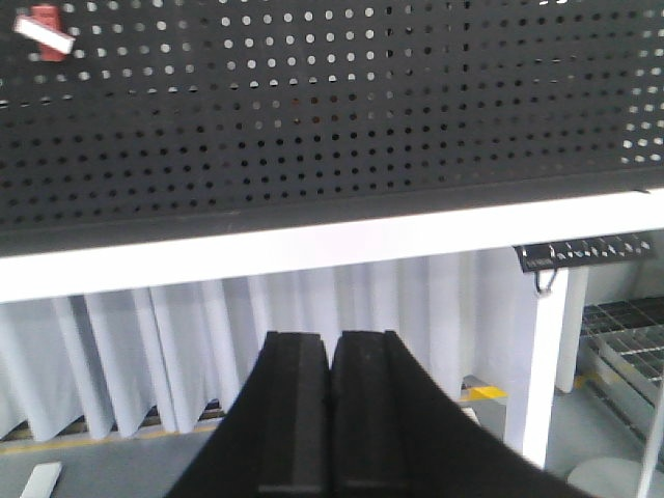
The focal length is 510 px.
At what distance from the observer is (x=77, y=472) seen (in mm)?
1308

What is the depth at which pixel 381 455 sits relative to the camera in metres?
0.075

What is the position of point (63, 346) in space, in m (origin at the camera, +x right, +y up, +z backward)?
(-0.678, -0.284, -1.317)

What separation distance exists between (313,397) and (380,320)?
49.92 inches

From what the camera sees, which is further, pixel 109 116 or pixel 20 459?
pixel 20 459

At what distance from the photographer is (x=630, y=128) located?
0.490m

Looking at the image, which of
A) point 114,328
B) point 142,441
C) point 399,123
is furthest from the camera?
point 142,441

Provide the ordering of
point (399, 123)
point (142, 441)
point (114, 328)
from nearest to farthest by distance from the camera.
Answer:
1. point (399, 123)
2. point (114, 328)
3. point (142, 441)

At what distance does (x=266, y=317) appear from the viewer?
4.193 feet

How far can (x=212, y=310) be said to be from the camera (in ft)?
4.153

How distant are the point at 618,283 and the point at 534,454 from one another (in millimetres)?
900

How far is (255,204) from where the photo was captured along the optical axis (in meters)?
0.463

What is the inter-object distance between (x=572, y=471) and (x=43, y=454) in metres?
1.320

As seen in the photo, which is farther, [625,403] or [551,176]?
[625,403]

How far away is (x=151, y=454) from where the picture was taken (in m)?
1.346

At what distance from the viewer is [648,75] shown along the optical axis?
0.471m

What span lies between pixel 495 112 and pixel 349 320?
973mm

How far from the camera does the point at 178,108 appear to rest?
0.424 meters

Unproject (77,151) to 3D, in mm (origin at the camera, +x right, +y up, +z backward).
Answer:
(-210, 68, -428)

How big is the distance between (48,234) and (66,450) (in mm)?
1178

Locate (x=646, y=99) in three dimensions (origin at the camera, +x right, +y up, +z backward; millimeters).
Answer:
(289, 124, -478)

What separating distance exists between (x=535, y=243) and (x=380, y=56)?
221 mm
